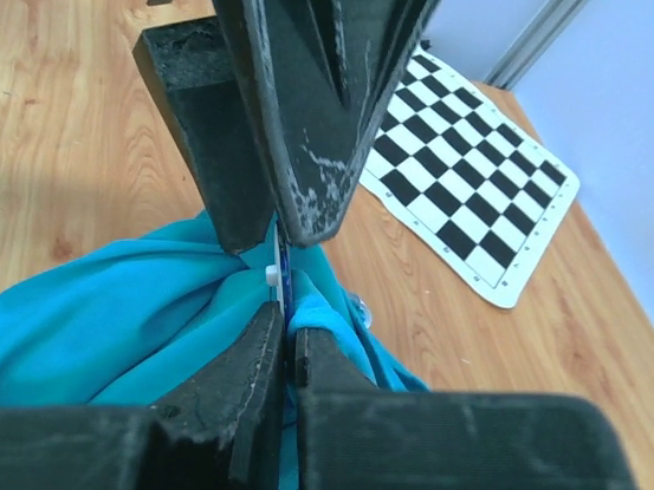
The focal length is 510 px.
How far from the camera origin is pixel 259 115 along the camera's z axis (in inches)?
4.48

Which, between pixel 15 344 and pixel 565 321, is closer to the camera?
pixel 15 344

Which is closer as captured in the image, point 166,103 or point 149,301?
point 166,103

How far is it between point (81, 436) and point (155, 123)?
0.406 meters

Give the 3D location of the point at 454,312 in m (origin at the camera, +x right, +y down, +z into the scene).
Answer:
(0.108, 0.057, 0.431)

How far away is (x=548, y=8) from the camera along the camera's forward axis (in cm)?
71.7

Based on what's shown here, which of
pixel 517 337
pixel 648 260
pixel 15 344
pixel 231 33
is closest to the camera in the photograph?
pixel 231 33

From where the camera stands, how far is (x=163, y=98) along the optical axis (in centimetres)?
16.1

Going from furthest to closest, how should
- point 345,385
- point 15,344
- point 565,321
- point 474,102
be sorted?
point 474,102 > point 565,321 > point 15,344 > point 345,385

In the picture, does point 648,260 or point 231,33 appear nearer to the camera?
point 231,33

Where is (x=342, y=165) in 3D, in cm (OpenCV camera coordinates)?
(0.4, -2.0, 12.7)

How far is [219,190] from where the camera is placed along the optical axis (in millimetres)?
166

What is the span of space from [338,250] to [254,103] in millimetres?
303

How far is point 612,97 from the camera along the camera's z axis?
65.1 centimetres

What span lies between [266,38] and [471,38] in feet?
2.342

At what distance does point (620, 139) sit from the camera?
63.8 cm

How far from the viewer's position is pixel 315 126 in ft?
0.397

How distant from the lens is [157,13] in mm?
491

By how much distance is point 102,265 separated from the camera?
0.230 m

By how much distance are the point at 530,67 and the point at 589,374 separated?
49.3cm

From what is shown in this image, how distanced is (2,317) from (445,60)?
0.701m

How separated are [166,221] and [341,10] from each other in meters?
0.263

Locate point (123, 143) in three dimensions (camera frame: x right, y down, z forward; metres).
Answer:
(-0.152, -0.076, 0.377)
